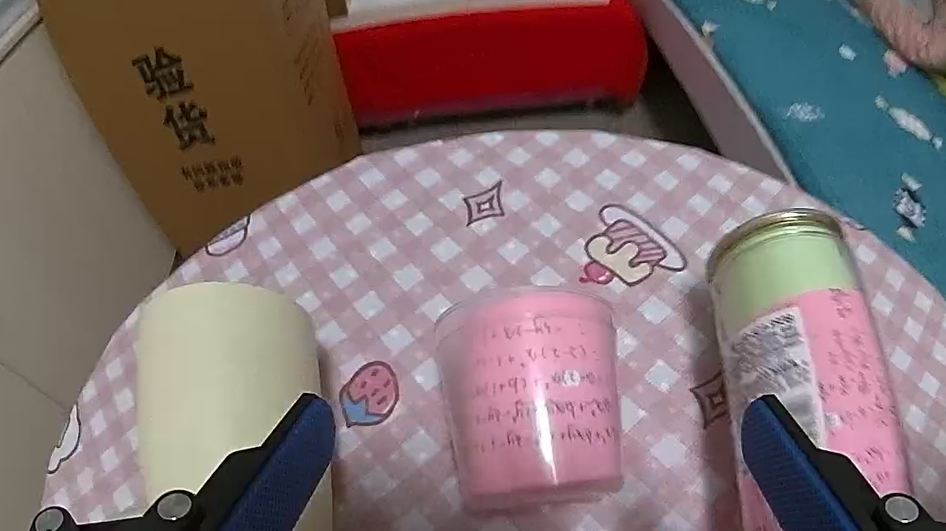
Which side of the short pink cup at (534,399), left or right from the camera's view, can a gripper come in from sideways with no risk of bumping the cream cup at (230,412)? Right
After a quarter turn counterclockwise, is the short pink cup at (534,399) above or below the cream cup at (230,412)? Above
